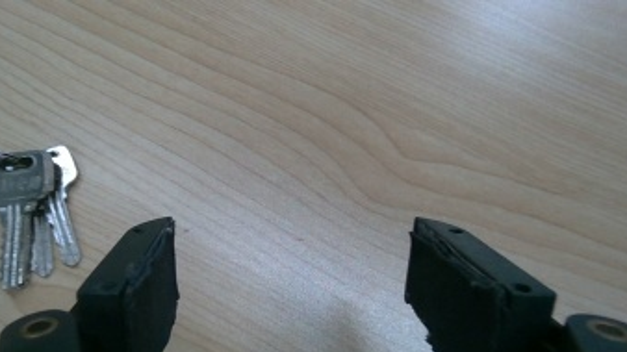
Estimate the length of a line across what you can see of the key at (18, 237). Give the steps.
Physical size ≈ 5.1 cm
Edges: (18, 152), (18, 288)
Apparent size = 288 − 152 = 136 px
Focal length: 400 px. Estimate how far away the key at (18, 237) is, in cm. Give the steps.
Depth = focal length × physical size ÷ apparent size = 400 × 5.1 ÷ 136 = 15.0 cm
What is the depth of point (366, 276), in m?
0.14
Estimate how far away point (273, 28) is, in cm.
19.1
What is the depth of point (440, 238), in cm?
8.8
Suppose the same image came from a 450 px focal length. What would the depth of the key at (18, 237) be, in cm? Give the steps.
Depth = focal length × physical size ÷ apparent size = 450 × 5.1 ÷ 136 = 16.9 cm
